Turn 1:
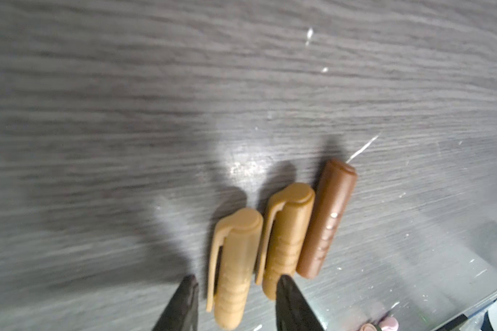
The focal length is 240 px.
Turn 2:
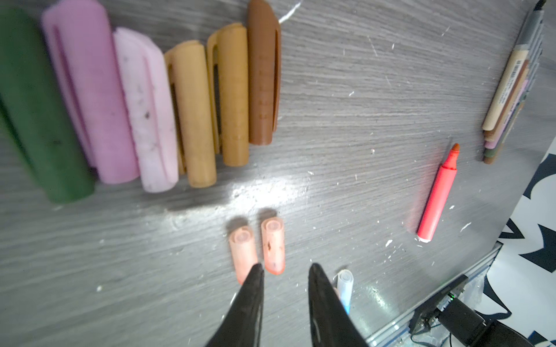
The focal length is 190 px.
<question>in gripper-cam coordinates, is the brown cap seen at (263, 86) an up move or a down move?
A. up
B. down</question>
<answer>A</answer>
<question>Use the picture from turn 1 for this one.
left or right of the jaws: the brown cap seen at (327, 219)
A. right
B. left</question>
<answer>A</answer>
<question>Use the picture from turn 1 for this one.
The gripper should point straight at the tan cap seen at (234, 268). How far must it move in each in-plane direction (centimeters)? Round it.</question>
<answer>Right by 0cm, up by 1cm.</answer>
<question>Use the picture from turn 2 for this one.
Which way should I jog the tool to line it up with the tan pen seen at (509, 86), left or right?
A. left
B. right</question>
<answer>B</answer>
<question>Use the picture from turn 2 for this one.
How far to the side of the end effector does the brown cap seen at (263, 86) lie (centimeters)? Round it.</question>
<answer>Left by 1cm.</answer>
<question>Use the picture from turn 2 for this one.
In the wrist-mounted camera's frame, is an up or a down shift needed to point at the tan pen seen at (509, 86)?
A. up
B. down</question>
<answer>A</answer>
